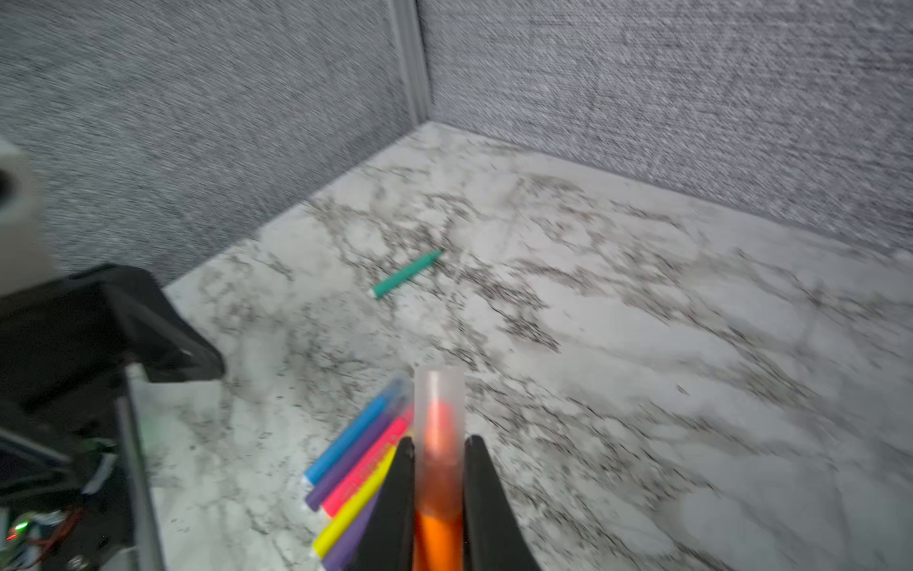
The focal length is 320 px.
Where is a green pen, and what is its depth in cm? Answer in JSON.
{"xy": [408, 272], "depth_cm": 44.4}
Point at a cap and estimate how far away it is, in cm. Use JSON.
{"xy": [438, 405], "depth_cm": 8.8}
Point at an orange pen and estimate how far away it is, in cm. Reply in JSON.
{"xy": [437, 539], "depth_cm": 7.7}
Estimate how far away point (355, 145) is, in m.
0.75
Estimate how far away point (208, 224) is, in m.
0.60
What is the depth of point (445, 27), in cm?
67.0
